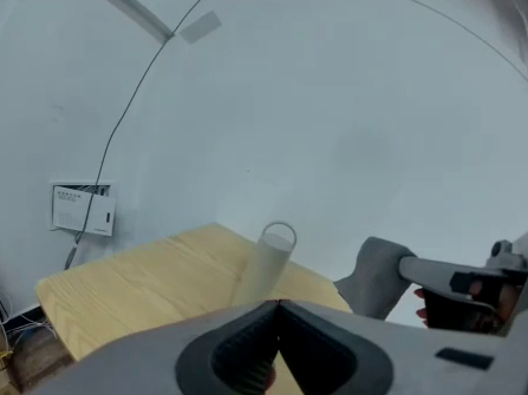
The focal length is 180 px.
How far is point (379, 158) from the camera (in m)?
0.56
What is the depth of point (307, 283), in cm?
54.6
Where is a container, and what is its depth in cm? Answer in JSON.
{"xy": [266, 261], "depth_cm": 26.4}
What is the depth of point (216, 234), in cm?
62.3
